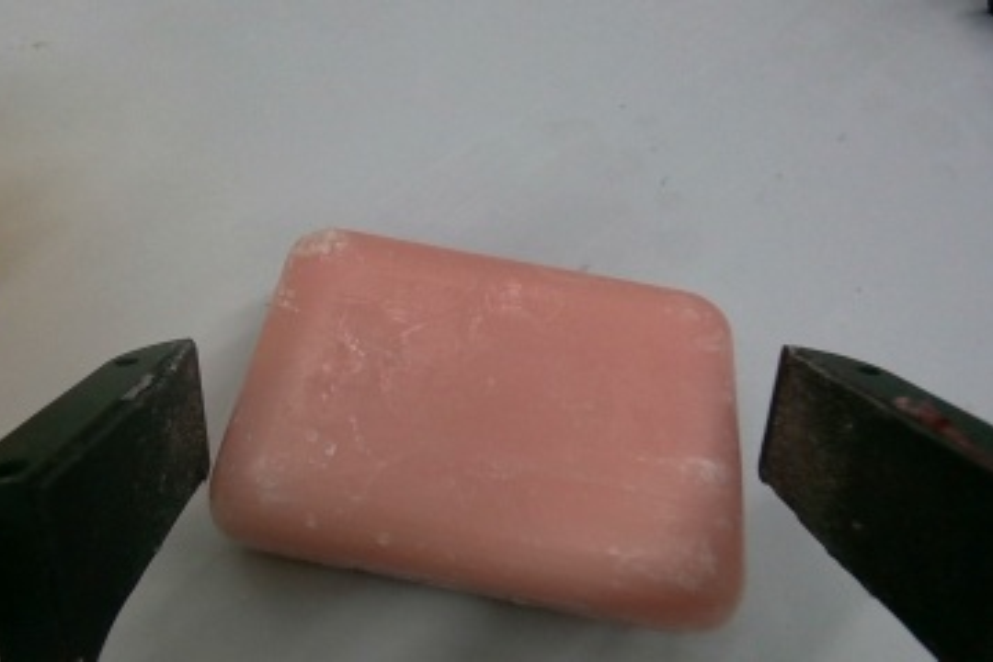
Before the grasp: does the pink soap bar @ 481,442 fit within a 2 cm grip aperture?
no
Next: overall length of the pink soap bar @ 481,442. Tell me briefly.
7.3 cm, roughly.
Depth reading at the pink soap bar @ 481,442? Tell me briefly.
Close to 8.5 cm.
